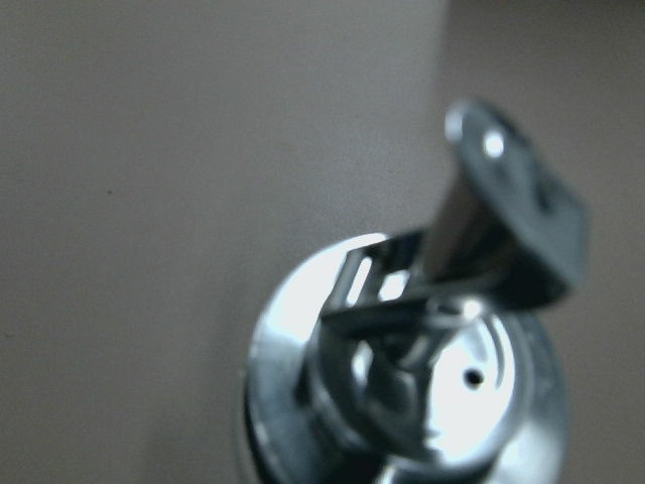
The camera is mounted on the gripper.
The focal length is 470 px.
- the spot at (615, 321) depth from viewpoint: 268 mm
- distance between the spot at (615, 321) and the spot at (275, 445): 264 mm
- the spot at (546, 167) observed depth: 325 mm
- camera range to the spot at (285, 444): 70 mm
